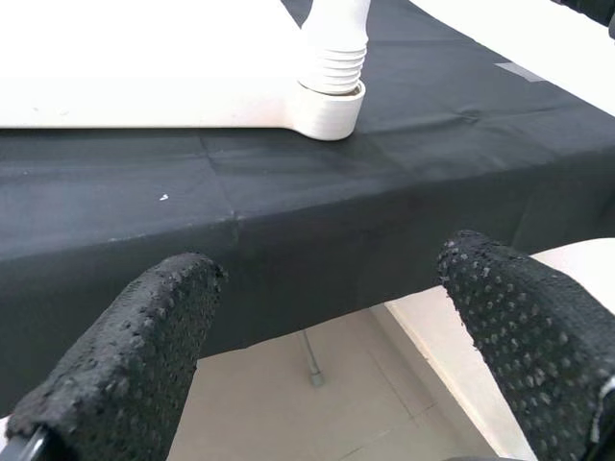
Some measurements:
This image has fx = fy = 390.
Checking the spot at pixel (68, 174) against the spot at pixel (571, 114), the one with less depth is the spot at pixel (68, 174).
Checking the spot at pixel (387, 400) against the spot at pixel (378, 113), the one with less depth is the spot at pixel (378, 113).
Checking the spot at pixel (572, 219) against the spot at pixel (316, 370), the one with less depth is the spot at pixel (572, 219).
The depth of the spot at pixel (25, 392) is 247 mm.
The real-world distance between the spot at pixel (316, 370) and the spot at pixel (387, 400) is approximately 171 mm.
